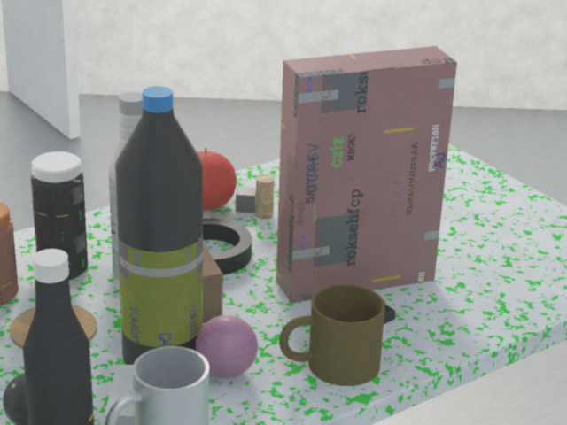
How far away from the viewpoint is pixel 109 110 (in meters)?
4.289

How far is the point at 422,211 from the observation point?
1.429m

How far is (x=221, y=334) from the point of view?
49.49 inches

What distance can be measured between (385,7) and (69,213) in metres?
2.988

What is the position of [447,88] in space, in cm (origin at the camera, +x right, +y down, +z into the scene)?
(18.5, -14.0, 136.2)

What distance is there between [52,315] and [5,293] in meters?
0.354

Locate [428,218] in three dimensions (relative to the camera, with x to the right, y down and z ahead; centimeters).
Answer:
(17.2, 0.7, 143.7)

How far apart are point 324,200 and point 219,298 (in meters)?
0.164

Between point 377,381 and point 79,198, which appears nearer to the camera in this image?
point 377,381

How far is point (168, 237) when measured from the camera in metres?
1.210

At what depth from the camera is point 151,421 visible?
113.6 centimetres

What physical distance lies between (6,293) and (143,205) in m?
0.290

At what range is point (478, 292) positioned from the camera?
1.463 metres

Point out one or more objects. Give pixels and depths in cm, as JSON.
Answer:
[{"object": "jar", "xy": [60, 208], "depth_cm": 140.5}, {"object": "cube", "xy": [245, 199], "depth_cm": 161.6}]

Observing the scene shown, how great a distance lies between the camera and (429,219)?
4.717 ft

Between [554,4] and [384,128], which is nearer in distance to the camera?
[384,128]

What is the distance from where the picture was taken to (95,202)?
3666 mm

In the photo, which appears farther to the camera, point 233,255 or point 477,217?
point 477,217
